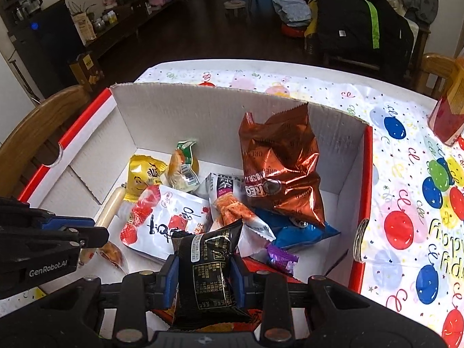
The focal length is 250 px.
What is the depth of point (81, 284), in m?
0.079
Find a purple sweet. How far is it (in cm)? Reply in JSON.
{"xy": [281, 256], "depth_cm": 19.7}
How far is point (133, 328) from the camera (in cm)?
5.9
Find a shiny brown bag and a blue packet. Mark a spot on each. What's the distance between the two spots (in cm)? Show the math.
Shiny brown bag: pixel (278, 168), depth: about 17.7 cm
Blue packet: pixel (302, 232), depth: about 19.5 cm
Difference in the image plane: about 5.6 cm
Depth difference = 19.5 - 17.7 = 1.8 cm
Total distance = sqrt(difference in the image plane^2 + depth difference^2) = sqrt(5.6^2 + 1.8^2) = 5.9 cm
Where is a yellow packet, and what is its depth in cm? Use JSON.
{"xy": [142, 174], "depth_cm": 26.4}
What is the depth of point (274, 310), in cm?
6.8
